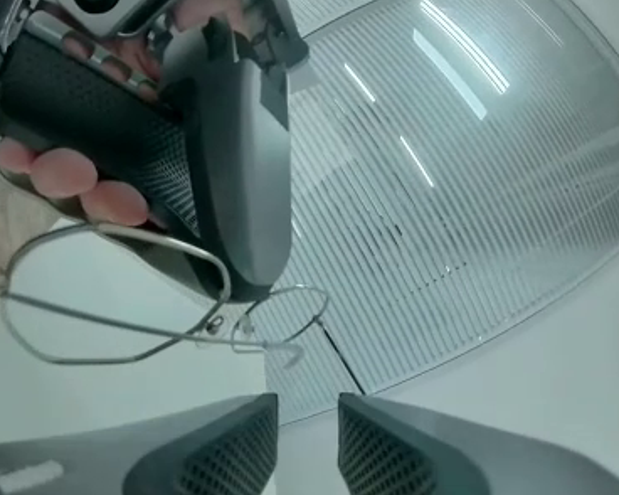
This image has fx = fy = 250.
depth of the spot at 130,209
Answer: 8.1 centimeters.
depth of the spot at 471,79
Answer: 57.4 centimeters.
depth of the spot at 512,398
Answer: 41.5 centimeters.
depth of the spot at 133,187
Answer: 7.9 centimeters.
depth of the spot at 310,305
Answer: 66.2 centimeters.
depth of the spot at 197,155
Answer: 8.2 centimeters.
